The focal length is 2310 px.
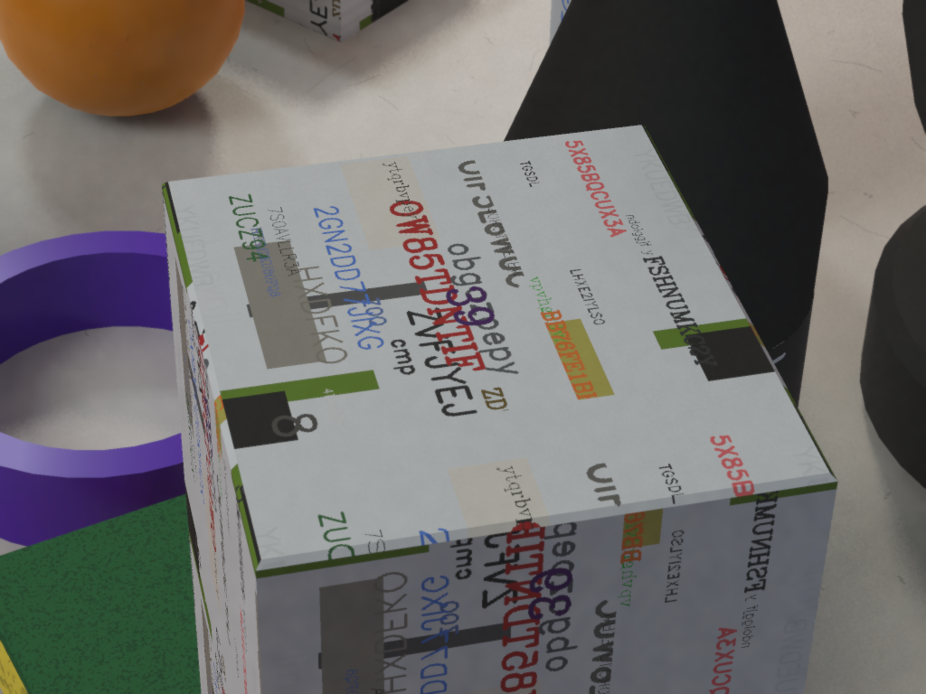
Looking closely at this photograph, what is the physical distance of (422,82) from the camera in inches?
27.22

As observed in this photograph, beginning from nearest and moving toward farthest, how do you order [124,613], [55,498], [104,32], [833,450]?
[124,613]
[55,498]
[833,450]
[104,32]

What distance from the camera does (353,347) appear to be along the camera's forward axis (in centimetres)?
28.1

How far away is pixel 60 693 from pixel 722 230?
0.169 m

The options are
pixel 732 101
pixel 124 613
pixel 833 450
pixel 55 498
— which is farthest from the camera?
pixel 833 450

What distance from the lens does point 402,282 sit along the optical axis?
29.1cm

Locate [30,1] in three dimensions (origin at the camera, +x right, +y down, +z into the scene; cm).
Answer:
(-11.9, -9.5, 63.4)

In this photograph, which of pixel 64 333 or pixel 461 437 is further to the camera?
pixel 64 333

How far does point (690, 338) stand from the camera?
0.929 feet

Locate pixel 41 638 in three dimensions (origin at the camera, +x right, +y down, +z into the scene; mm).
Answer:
(-87, 60, 476)

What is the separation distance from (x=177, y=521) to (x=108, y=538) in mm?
15

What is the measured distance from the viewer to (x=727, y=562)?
269 mm

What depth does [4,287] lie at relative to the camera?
0.577m

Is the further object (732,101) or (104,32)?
(104,32)

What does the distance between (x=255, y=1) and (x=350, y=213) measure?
1.421 ft

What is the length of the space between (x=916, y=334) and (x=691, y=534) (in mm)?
297

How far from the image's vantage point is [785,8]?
2.408 feet

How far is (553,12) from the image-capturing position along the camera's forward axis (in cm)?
60.0

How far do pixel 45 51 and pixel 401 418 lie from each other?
39.4cm

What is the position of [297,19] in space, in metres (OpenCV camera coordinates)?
(-0.051, -0.101, 0.714)

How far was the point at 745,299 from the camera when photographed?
0.403m

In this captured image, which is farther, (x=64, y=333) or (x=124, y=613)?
(x=64, y=333)
